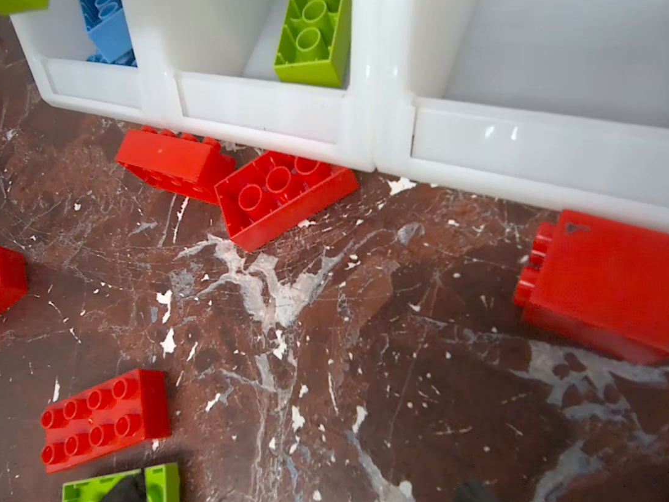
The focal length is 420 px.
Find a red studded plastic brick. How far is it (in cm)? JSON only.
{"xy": [118, 414], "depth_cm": 20.1}
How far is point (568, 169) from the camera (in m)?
0.133
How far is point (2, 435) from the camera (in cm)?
25.5
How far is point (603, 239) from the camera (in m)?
0.128
